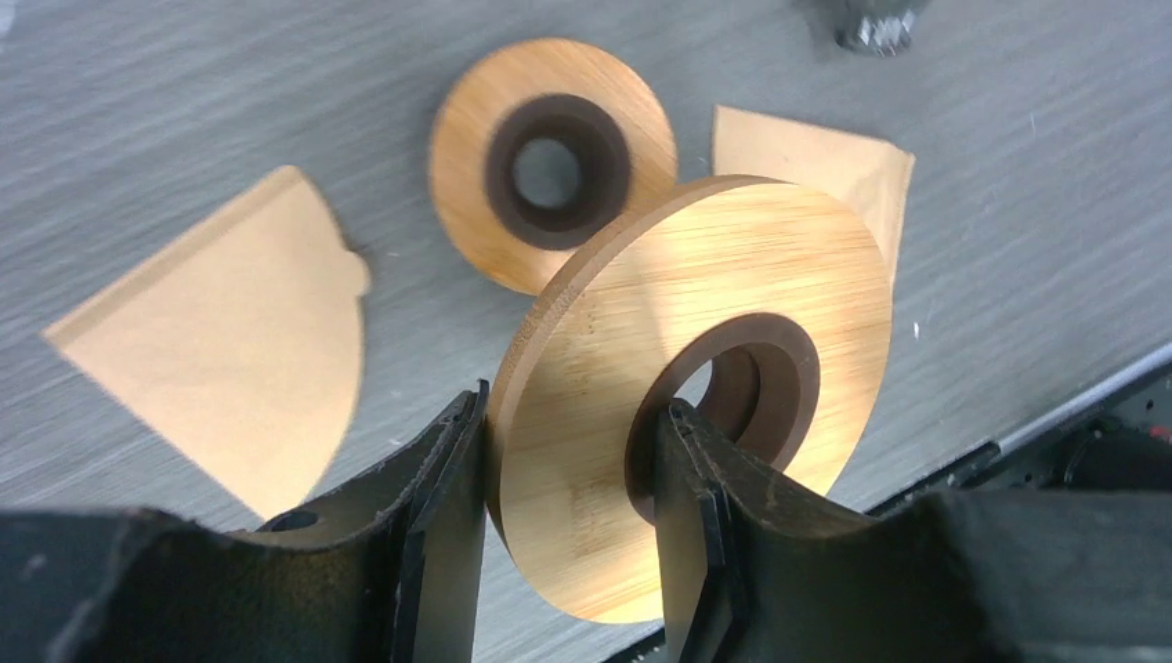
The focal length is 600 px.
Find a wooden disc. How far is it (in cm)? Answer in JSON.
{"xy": [550, 89], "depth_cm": 22.9}
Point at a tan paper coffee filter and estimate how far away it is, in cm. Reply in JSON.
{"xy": [217, 339], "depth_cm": 24.2}
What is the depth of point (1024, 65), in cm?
31.0
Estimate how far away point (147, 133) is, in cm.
21.9
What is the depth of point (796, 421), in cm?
16.0
